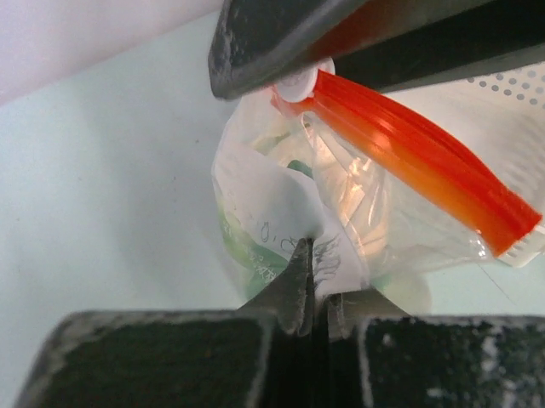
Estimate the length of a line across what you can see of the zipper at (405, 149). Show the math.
True span ≈ 7.1 cm
Endpoints: (314, 88), (529, 232)
Span in the image = √((529 - 314)² + (232 - 88)²) = 259 px
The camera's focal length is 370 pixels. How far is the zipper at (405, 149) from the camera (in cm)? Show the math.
Distance from the camera = focal length × true span / span in the image = 370 × 7.1 / 259 = 10.1 cm
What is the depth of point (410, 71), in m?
0.112
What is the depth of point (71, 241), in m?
0.390
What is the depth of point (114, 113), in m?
0.492
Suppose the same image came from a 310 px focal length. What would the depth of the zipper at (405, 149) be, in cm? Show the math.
Distance from the camera = focal length × true span / span in the image = 310 × 7.1 / 259 = 8.5 cm
